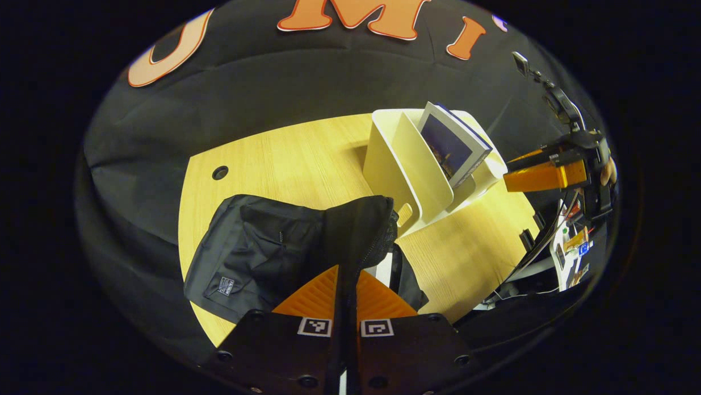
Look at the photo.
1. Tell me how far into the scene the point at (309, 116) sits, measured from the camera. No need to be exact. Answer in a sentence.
The depth is 50 centimeters.
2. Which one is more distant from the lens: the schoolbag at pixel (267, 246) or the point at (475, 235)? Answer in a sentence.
The point at (475, 235) lies farther out.
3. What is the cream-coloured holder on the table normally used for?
It is used to hold books or papers upright.
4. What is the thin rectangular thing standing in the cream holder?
A book
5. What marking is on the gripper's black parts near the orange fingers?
Black-and-white square marker tags
